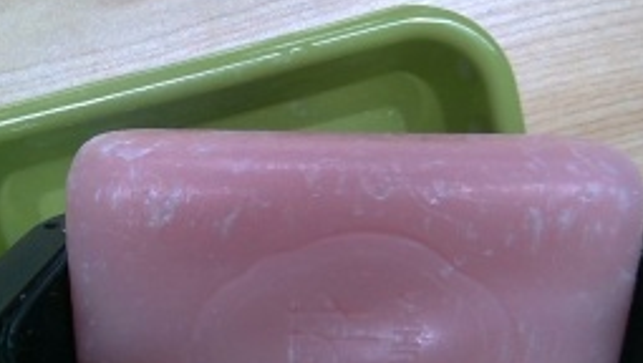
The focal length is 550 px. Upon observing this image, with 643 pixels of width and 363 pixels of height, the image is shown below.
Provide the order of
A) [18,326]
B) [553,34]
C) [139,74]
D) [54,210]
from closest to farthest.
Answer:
[18,326]
[139,74]
[54,210]
[553,34]

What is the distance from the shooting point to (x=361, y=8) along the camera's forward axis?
0.497 ft

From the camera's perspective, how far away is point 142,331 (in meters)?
0.070

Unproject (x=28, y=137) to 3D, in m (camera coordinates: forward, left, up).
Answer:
(0.111, 0.061, 0.009)

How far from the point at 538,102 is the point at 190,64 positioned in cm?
9.7

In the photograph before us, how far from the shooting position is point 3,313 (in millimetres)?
63

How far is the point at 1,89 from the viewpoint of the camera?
0.464 ft

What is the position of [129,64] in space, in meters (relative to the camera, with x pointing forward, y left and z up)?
(0.145, 0.051, 0.031)

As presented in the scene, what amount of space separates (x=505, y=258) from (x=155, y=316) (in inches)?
1.81

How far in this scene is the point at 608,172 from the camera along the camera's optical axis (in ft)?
0.236

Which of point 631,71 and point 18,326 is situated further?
point 631,71

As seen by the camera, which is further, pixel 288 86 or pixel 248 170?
pixel 288 86

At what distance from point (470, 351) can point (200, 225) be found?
0.039 metres

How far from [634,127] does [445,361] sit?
11.9cm

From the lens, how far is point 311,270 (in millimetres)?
70

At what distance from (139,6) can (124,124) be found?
42mm

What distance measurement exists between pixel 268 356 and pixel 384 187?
1.07 inches

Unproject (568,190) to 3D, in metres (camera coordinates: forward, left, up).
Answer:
(0.070, -0.030, -0.001)

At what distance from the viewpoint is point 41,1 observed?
0.467ft

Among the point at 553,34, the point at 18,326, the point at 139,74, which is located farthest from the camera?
the point at 553,34

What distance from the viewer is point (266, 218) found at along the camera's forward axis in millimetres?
68

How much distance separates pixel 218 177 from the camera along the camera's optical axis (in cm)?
6.7

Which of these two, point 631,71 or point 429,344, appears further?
point 631,71
